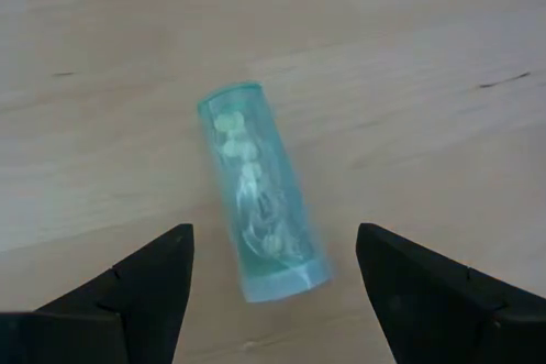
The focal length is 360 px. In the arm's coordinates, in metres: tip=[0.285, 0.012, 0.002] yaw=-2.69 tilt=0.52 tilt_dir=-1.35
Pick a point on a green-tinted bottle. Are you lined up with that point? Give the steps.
Green-tinted bottle: at (262, 193)
Where the gripper would land: (272, 241)
Gap right in the image ≈ -0.003 m
Gap up in the image ≈ 0.015 m
Image right, in the arm's axes = (cos(yaw), sin(yaw)) = (cos(-2.69), sin(-2.69)) = (-0.900, -0.436)
Image up, in the arm's axes = (-sin(yaw), cos(yaw)) = (0.436, -0.900)
Move = gap right · image right + gap up · image up = -0.003 · (-0.900, -0.436) + 0.015 · (0.436, -0.900) = (0.009, -0.012) m
Target = tip + move = (0.285, 0.012) + (0.009, -0.012) = (0.294, 0.000) m
Length of the move = √(0.009² + (-0.012)²) = 0.015 m
Lined up (within 0.02 m)? 0.015 < 0.02, so yes
